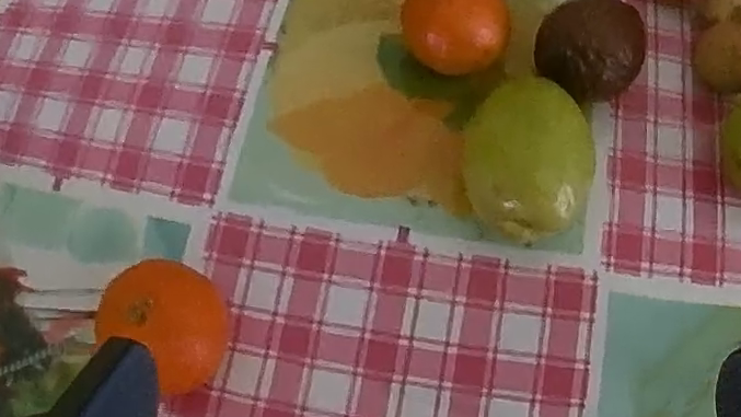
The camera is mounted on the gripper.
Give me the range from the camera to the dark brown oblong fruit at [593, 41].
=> 7.9 inches
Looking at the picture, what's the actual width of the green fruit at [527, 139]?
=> 1.5 inches
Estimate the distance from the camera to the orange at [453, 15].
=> 8.1 inches
